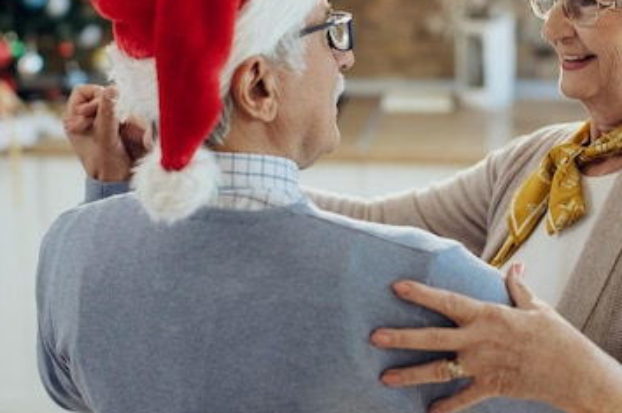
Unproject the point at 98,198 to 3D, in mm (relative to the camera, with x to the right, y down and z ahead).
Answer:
(-285, -11, 1609)

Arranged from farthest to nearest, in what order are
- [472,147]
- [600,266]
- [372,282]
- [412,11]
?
[412,11] > [472,147] > [600,266] > [372,282]

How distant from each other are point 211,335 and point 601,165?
733 mm

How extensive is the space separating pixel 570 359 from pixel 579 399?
0.04 meters

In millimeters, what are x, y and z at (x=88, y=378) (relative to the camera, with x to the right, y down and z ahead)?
(-242, 188, 1314)

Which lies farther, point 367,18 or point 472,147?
point 367,18

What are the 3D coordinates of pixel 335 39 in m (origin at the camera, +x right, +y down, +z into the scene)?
(0.03, -0.19, 1.32)

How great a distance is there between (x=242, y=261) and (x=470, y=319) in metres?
0.24

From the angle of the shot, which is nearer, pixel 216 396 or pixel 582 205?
pixel 216 396

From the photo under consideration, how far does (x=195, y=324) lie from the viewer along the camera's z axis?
1.22 m

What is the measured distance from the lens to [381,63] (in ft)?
12.5

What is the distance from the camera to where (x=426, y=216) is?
6.44ft

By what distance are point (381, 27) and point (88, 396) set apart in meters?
2.59

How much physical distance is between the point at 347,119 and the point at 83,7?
828 millimetres

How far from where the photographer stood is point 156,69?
1209mm

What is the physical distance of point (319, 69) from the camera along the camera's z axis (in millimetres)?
1305

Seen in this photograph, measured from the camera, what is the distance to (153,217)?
4.03 ft

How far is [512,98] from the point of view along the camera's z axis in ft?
12.0

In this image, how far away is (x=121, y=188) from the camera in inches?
63.6

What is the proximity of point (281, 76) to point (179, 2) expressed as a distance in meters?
0.15

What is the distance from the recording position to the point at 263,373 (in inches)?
47.7

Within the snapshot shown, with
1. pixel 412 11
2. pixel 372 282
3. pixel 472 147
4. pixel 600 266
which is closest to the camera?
pixel 372 282

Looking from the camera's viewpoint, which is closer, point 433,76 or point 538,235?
point 538,235
